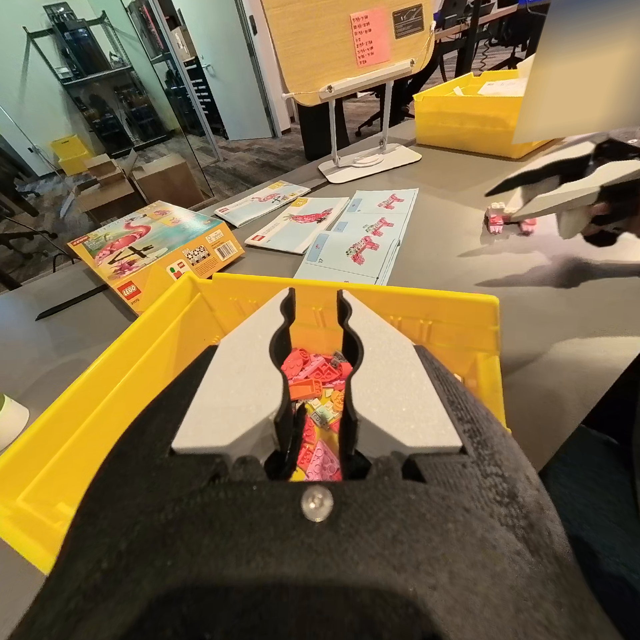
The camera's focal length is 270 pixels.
Of the two, the spot at pixel column 493, row 374 and the spot at pixel column 16, row 9, the farther is the spot at pixel column 16, row 9.
The spot at pixel column 435, row 75 and the spot at pixel column 575, row 379 sit about 520.0 centimeters from each other.
The spot at pixel column 365, row 211 lies at roughly 50.3 centimeters from the camera.
Judging by eye, the spot at pixel column 412, row 267 is 37.5 centimeters from the camera.
The photo places the spot at pixel column 435, row 75 at a depth of 379.8 centimeters.
